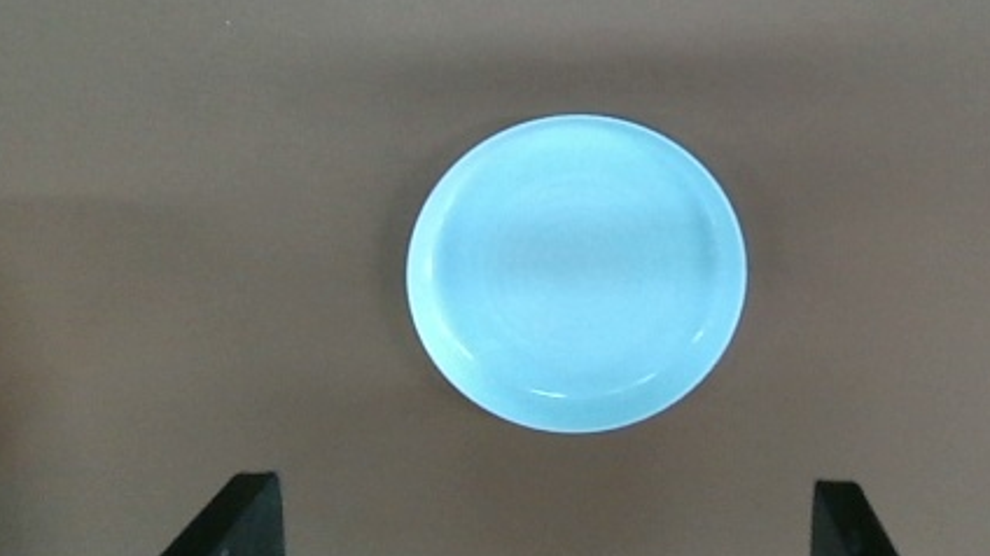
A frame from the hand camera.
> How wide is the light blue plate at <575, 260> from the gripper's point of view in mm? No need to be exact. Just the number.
184
